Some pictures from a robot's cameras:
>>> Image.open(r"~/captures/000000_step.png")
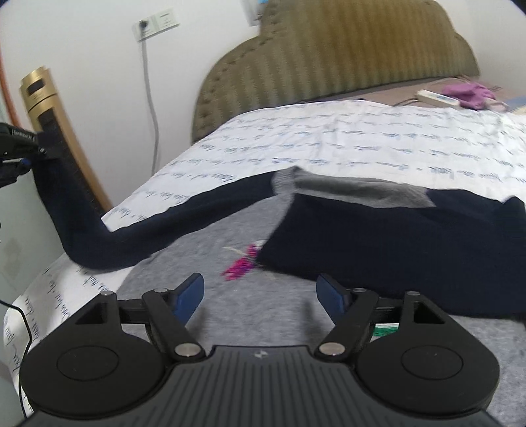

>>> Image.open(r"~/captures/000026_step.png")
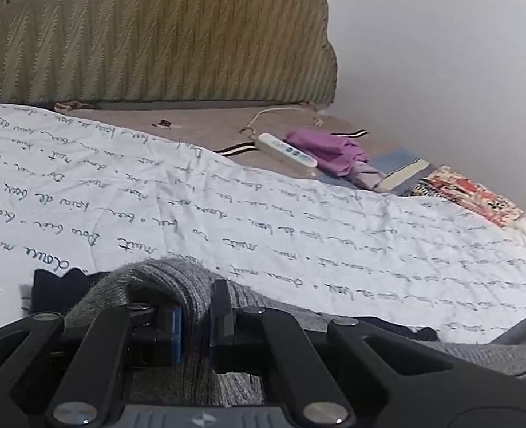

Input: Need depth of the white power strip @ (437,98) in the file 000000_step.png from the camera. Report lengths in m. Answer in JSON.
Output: {"value_m": 0.621}
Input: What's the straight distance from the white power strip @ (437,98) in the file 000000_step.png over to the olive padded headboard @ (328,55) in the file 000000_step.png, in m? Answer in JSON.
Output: {"value_m": 0.486}
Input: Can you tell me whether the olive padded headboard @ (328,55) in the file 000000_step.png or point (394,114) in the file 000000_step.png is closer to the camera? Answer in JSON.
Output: {"value": "point (394,114) in the file 000000_step.png"}
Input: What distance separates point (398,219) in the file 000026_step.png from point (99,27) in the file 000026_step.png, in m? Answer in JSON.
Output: {"value_m": 0.810}
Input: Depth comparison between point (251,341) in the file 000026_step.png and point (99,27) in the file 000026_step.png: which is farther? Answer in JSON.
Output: {"value": "point (99,27) in the file 000026_step.png"}
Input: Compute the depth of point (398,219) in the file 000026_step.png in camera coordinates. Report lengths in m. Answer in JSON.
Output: {"value_m": 0.846}
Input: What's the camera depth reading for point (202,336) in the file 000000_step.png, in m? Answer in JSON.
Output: {"value_m": 0.180}
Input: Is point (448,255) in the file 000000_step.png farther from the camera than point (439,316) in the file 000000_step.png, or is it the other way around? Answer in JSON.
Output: {"value": "point (448,255) in the file 000000_step.png"}
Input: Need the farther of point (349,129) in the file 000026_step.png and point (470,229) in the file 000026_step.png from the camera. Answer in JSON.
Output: {"value": "point (349,129) in the file 000026_step.png"}
